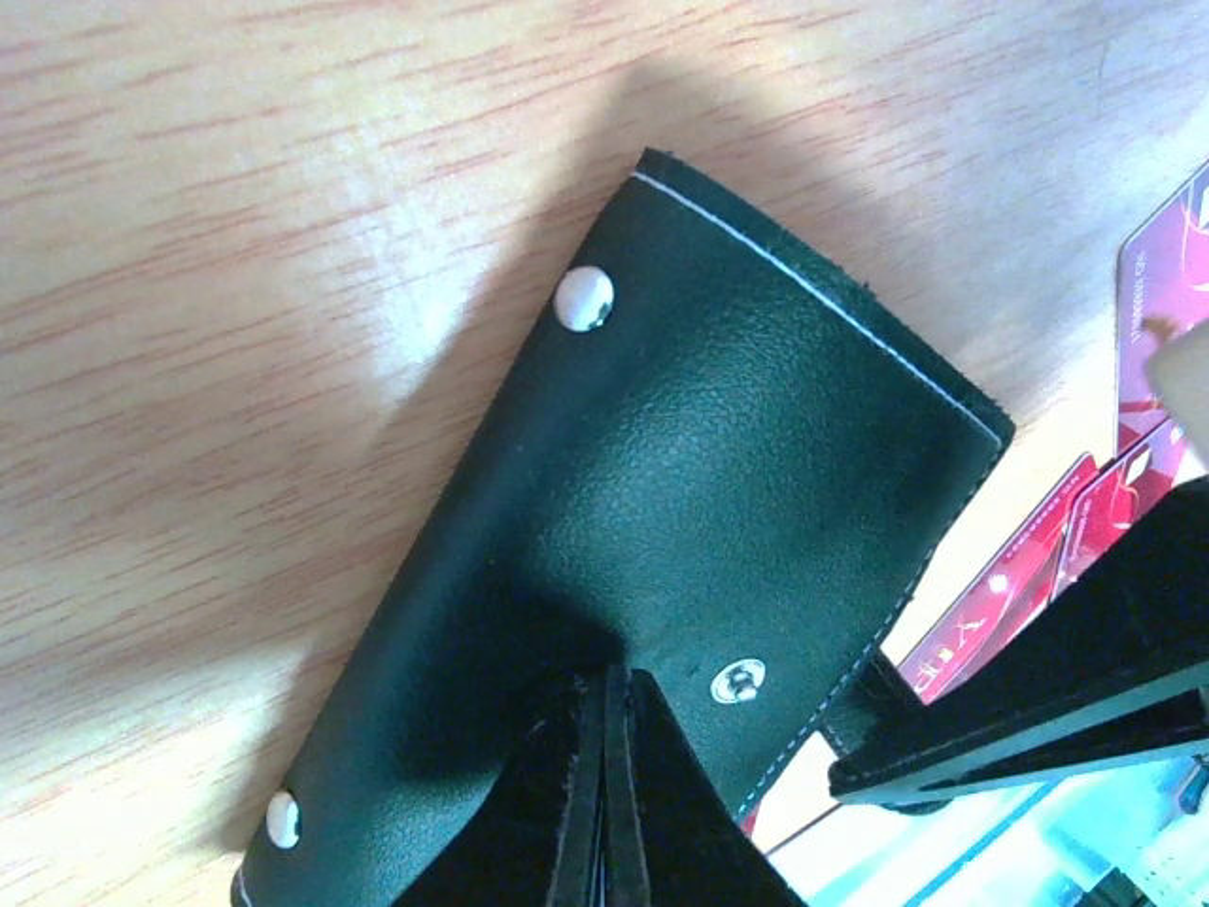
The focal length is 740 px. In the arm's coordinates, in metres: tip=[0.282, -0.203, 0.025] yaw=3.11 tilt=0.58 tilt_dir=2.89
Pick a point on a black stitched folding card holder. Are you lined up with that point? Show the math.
Black stitched folding card holder: at (703, 482)
Going straight down, the gripper lands at: (540, 624)
Gap right in the image ≈ 0.014 m
Gap up in the image ≈ 0.029 m
Image right, in the arm's axes = (cos(yaw), sin(yaw)) = (cos(3.11), sin(3.11)) = (-1.000, 0.032)
Image up, in the arm's axes = (-sin(yaw), cos(yaw)) = (-0.032, -1.000)
Move = gap right * image right + gap up * image up = 0.014 * (-1.000, 0.032) + 0.029 * (-0.032, -1.000) = (-0.015, -0.029) m
New position = tip + move = (0.282, -0.203) + (-0.015, -0.029) = (0.267, -0.232) m
Length of the move = sqrt((-0.015)^2 + (-0.029)^2) = 0.033 m
Lined up (within 0.02 m)? 0.033 >= 0.02, so no
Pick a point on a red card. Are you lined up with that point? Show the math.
Red card: at (996, 605)
Going straight down, the gripper lands at: (540, 624)
Gap right in the image ≈ 0.139 m
Gap up in the image ≈ -0.068 m (as if seen from straight overhead; perspective puts the point's pixel above the landing spot)
Image right, in the arm's axes = (cos(yaw), sin(yaw)) = (cos(3.11), sin(3.11)) = (-1.000, 0.032)
Image up, in the arm's axes = (-sin(yaw), cos(yaw)) = (-0.032, -1.000)
Move = gap right * image right + gap up * image up = 0.139 * (-1.000, 0.032) + (-0.068) * (-0.032, -1.000) = (-0.137, 0.072) m
New position = tip + move = (0.282, -0.203) + (-0.137, 0.072) = (0.145, -0.131) m
Length of the move = sqrt((-0.137)^2 + 0.072^2) = 0.155 m
Lined up (within 0.02 m)? 0.155 >= 0.02, so no
